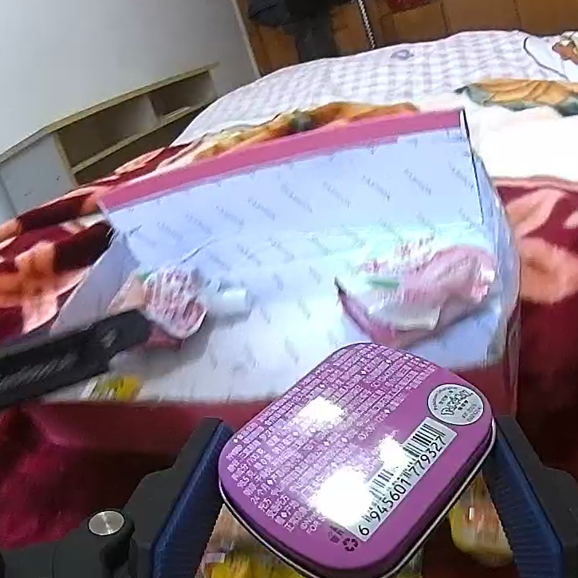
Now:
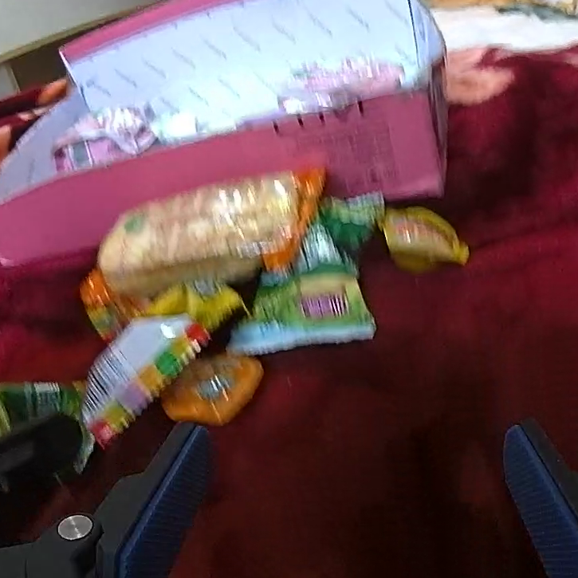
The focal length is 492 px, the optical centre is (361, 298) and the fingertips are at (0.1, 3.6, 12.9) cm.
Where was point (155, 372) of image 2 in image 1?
out of view
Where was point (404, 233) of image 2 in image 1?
[470, 522]
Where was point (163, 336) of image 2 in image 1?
out of view
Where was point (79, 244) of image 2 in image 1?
[136, 449]
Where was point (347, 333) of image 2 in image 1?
out of view
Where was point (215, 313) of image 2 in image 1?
out of view
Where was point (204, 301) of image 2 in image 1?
[273, 574]
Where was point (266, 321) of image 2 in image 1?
out of view
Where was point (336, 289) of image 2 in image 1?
out of view
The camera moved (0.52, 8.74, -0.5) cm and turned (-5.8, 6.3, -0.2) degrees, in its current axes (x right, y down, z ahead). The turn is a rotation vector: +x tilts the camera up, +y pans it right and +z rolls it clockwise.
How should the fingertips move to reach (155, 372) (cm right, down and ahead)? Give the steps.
Match in image 1: out of view, so can't triangulate
Depth by eye ≈ 14.8 cm
Right of the camera ≈ -6.6 cm
Down from the camera ≈ 2.4 cm
Offset = (right, down, depth) - fingertips = (-6.6, 2.4, 14.8) - (0.1, 3.6, 12.9) = (-6.7, -1.2, 1.9) cm
Between the fingers? no
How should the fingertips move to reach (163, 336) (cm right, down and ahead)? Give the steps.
Match in image 1: out of view, so can't triangulate
Depth by eye ≈ 15.2 cm
Right of the camera ≈ -6.5 cm
Down from the camera ≈ 1.2 cm
Offset = (right, down, depth) - fingertips = (-6.5, 1.2, 15.2) - (0.1, 3.6, 12.9) = (-6.6, -2.4, 2.3) cm
Between the fingers? no
